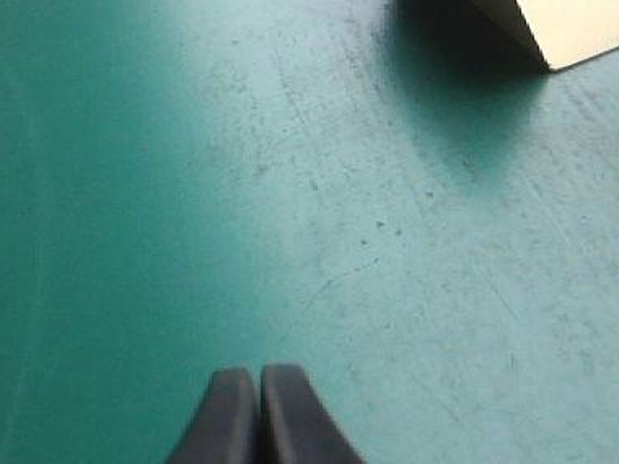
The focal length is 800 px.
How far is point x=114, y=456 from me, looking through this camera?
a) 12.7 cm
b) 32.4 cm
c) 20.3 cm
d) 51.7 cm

b

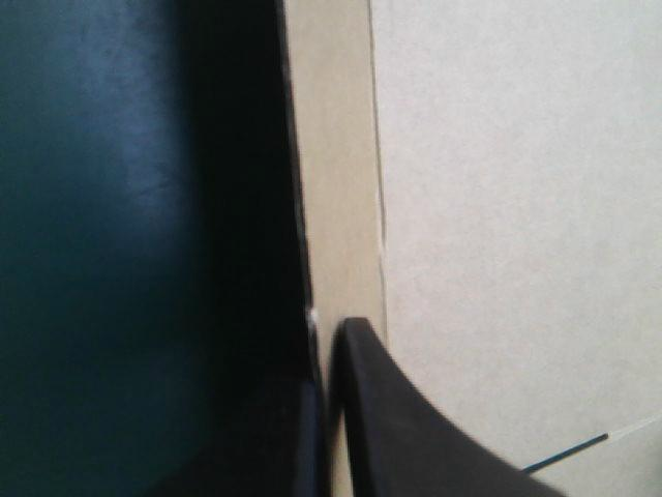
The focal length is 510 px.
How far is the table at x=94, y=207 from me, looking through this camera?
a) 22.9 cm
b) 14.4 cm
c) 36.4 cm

b

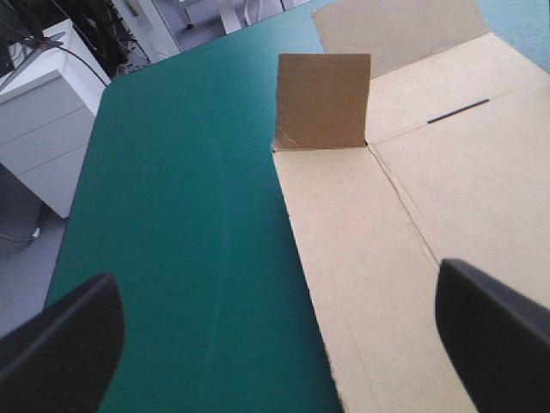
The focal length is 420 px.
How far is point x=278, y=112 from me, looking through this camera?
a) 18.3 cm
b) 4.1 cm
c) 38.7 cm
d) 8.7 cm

c

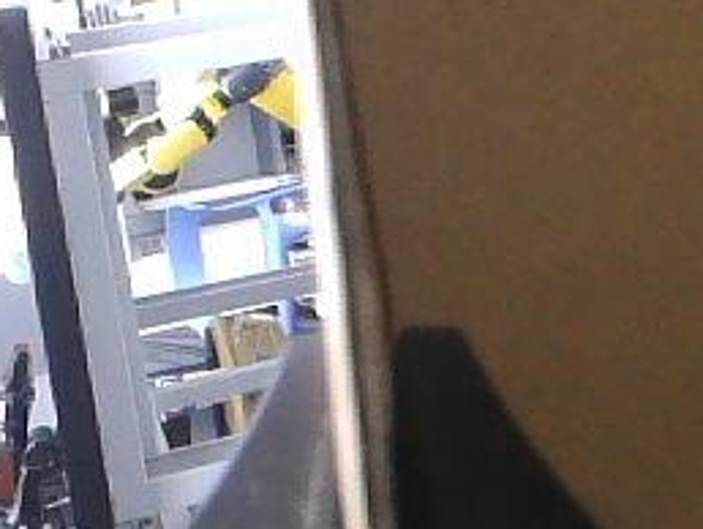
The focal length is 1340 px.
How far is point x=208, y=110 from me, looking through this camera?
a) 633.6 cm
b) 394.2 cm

b

